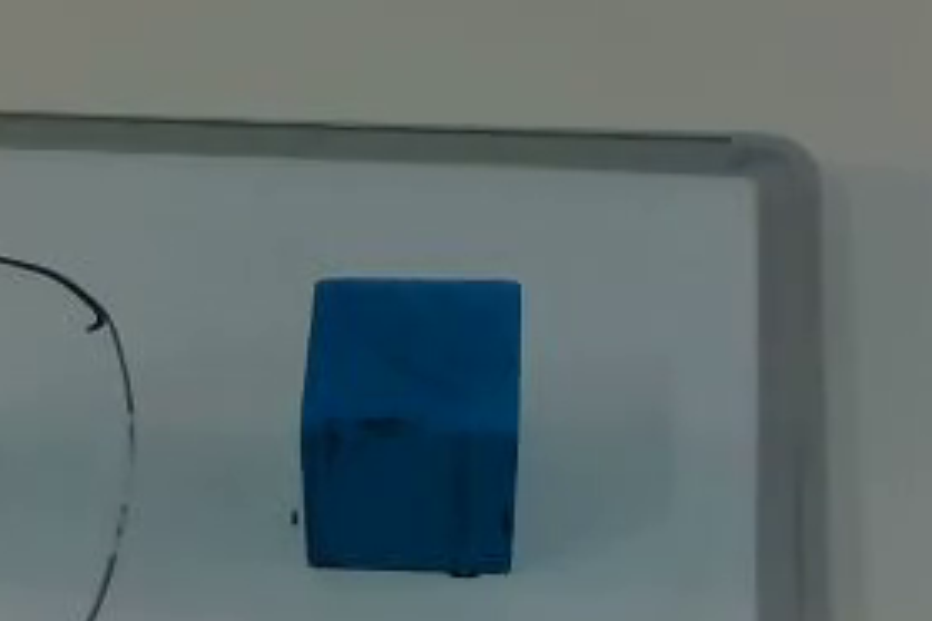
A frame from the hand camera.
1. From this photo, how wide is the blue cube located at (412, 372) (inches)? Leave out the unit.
1.8
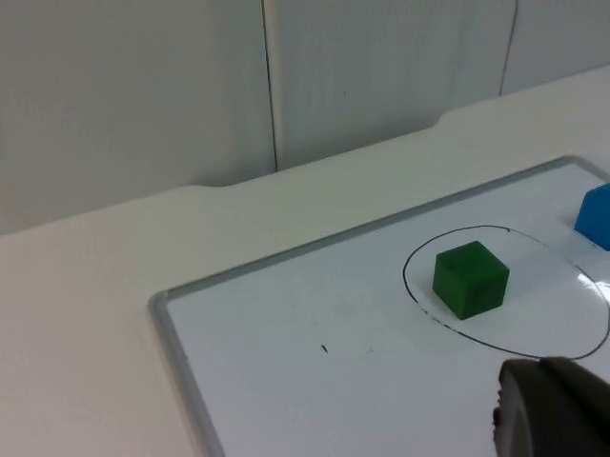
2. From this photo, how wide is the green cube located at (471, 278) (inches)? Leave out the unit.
2.8
